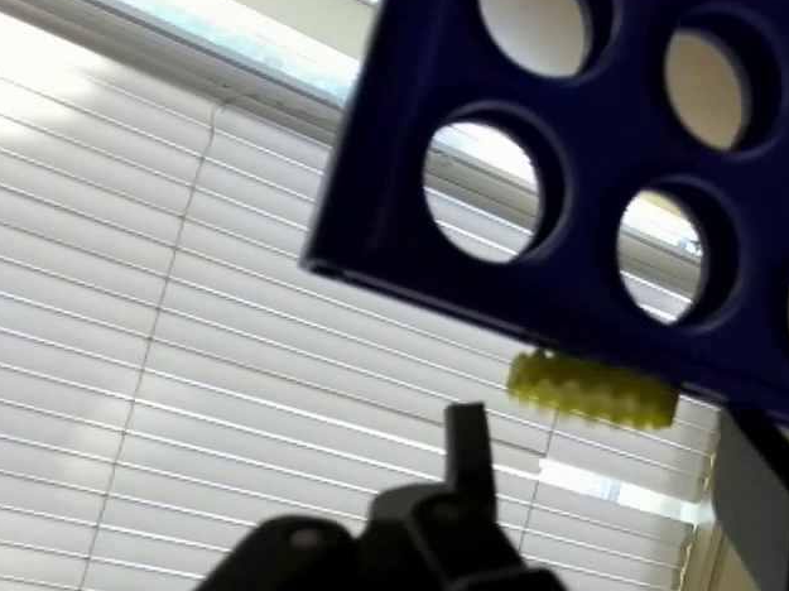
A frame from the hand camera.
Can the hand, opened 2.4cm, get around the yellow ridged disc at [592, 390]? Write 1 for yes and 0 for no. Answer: 1
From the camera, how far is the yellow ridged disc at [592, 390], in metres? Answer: Looks like 0.158m.
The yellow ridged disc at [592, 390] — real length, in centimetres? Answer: About 2.9cm, I think.
